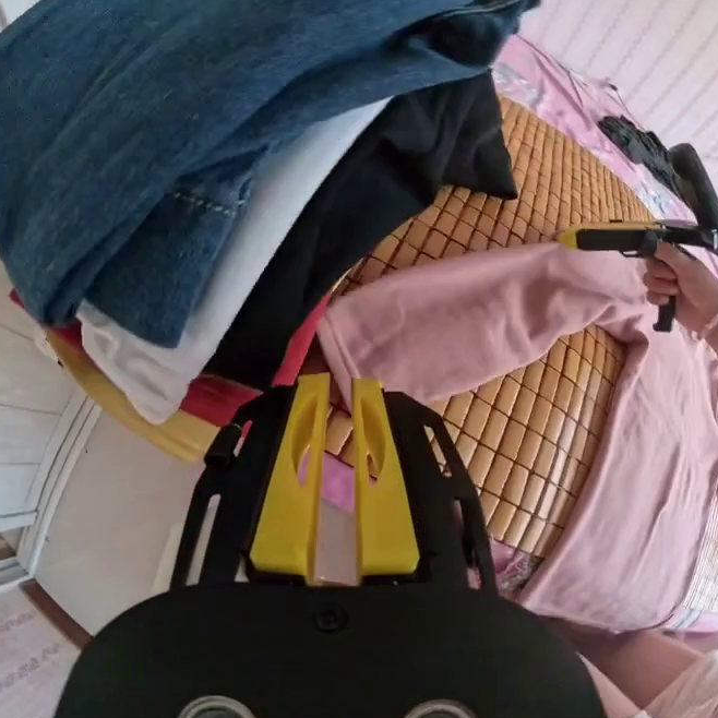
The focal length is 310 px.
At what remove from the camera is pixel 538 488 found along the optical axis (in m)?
0.331

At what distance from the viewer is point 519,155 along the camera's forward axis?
520mm

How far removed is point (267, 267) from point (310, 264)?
0.026 metres

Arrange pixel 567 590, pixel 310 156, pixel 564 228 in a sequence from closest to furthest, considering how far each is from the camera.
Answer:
pixel 310 156, pixel 567 590, pixel 564 228

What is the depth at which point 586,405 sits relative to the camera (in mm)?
377

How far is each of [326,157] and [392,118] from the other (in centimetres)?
5.2

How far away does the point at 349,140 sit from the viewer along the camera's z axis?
13.2 cm

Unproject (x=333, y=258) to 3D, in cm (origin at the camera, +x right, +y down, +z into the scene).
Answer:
(-1.6, -6.3, 18.7)

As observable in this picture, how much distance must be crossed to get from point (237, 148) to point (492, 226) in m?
0.440

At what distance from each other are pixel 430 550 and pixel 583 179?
34.33 inches

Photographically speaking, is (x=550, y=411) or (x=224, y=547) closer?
(x=224, y=547)

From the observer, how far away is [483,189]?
438 mm

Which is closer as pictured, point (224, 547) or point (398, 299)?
point (224, 547)

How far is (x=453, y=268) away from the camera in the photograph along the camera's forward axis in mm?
361

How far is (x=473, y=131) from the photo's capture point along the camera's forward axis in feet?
1.299

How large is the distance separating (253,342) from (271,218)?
0.254ft

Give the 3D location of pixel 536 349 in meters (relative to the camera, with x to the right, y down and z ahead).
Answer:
(0.232, -0.014, 0.366)

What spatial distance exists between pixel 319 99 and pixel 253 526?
0.147 m

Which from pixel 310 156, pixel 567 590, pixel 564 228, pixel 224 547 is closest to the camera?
pixel 224 547

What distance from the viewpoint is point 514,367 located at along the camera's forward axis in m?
0.360

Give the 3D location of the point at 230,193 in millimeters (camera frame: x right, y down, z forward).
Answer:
(-49, -65, 104)

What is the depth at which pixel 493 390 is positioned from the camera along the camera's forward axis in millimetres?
356

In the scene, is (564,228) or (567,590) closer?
(567,590)
